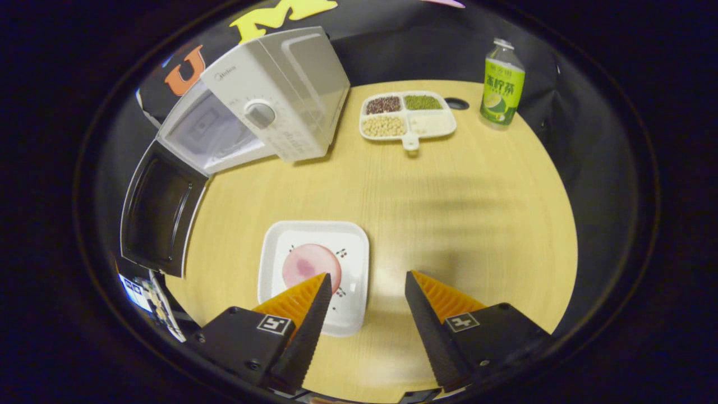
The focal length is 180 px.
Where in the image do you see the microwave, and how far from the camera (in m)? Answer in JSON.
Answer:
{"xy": [280, 90], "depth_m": 0.141}

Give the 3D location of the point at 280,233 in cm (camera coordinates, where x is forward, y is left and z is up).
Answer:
(23.6, 11.4, -4.4)

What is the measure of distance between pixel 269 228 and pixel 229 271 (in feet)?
0.493

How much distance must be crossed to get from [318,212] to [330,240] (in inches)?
1.91

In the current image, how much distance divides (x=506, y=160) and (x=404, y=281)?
0.778 feet

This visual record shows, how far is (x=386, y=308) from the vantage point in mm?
164

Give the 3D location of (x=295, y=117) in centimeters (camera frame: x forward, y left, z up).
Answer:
(18.1, 7.7, 12.0)

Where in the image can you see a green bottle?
(502, 84)

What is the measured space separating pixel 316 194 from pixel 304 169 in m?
0.063

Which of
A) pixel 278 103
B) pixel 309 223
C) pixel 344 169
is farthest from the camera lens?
pixel 344 169

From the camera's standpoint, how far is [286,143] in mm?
226

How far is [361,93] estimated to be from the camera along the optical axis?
344 millimetres

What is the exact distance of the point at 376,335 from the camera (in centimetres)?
15.1

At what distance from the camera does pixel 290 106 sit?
16.5 centimetres

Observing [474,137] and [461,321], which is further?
[474,137]

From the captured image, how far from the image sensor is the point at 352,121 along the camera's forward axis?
30.0cm

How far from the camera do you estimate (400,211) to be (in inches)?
8.11

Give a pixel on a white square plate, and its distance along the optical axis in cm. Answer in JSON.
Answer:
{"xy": [352, 258], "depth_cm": 19.7}

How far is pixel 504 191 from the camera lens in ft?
0.573

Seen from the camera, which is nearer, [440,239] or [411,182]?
[440,239]
